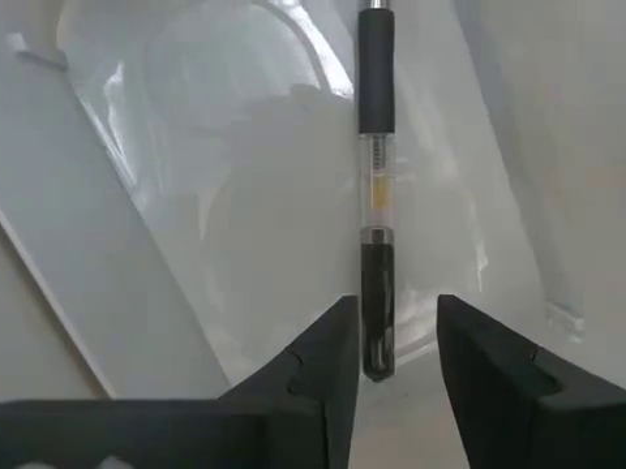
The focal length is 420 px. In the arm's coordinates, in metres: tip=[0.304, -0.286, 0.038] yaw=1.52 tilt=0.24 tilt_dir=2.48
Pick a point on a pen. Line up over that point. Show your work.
Pen: at (376, 196)
Spot straight below the gripper: (375, 276)
Offset right in the image ~ 0.001 m
Offset up in the image ~ 0.026 m
Image right, in the arm's axes = (cos(yaw), sin(yaw)) = (cos(1.52), sin(1.52)) = (0.051, 0.999)
Image up, in the arm's axes = (-sin(yaw), cos(yaw)) = (-0.999, 0.051)
Move = offset right * image right + offset up * image up = 0.001 * (0.051, 0.999) + 0.026 * (-0.999, 0.051) = (-0.026, 0.002) m
Target = tip + move = (0.304, -0.286) + (-0.026, 0.002) = (0.278, -0.284) m
Distance to move = sqrt((-0.026)**2 + 0.002**2) = 0.026 m
Already lined up (within 0.02 m)? 0.026 >= 0.02, so no
